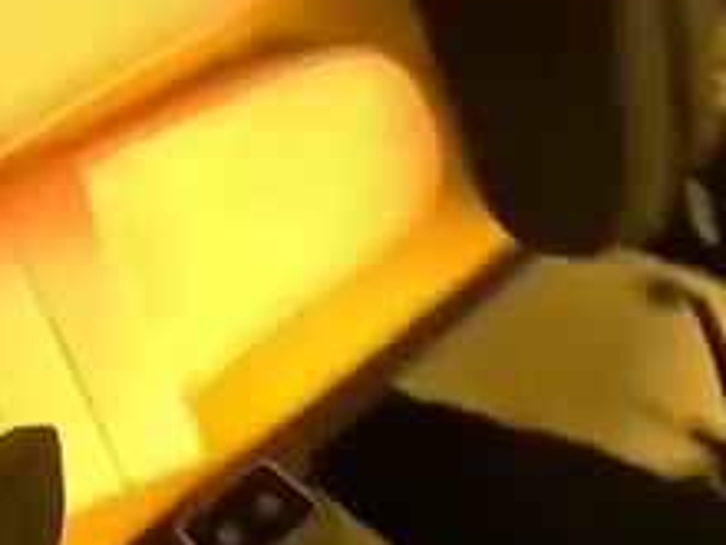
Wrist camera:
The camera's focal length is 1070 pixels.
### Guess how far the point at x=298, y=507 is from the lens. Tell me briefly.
About 38.8 centimetres.

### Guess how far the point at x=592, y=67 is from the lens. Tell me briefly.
About 34.0 centimetres.

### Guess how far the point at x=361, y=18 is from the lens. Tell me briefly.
About 37.5 centimetres.

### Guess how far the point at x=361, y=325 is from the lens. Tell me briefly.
About 41.7 centimetres.

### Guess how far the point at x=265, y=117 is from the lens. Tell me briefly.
About 33.7 centimetres.

